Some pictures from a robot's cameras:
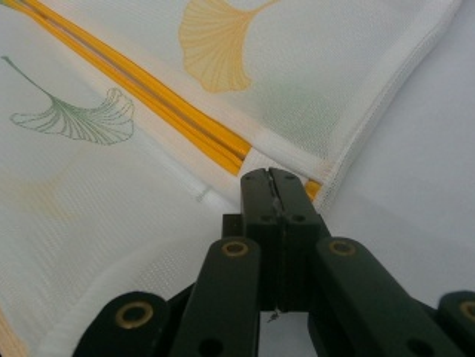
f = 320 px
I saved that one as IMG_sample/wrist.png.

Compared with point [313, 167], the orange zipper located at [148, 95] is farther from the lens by 0.03 metres.
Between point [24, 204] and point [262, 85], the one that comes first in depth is point [262, 85].
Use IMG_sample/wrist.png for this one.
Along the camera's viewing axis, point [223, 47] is 0.12 metres out.
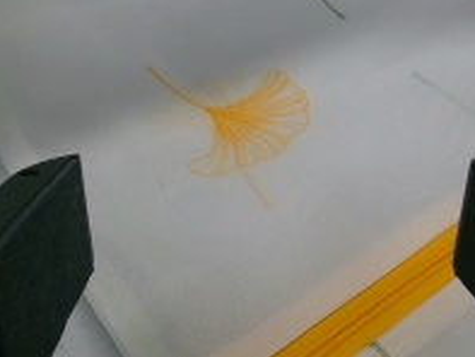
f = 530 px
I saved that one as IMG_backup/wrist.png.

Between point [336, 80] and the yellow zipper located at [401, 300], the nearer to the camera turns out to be the yellow zipper located at [401, 300].
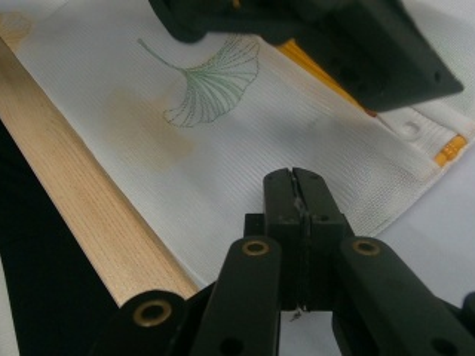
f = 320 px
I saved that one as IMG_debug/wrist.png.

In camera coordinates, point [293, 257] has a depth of 0.07 metres.
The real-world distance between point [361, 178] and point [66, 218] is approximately 0.15 metres.
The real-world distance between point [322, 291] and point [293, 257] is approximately 0.01 metres.
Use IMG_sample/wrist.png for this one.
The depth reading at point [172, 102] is 0.12 metres.
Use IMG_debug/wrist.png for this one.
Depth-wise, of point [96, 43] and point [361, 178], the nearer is point [361, 178].
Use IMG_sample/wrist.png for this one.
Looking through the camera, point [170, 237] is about 0.10 metres away.
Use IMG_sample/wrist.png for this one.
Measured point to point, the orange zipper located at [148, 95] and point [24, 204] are 0.07 metres apart.
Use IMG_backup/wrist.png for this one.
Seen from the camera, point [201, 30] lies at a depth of 0.21 metres.
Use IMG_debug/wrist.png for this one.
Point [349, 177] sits 0.11 metres from the camera.
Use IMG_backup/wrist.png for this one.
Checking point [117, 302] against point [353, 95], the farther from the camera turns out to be point [353, 95].
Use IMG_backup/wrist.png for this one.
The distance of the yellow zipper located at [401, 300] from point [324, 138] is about 0.06 metres.
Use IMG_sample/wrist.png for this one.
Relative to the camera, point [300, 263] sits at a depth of 0.07 metres.
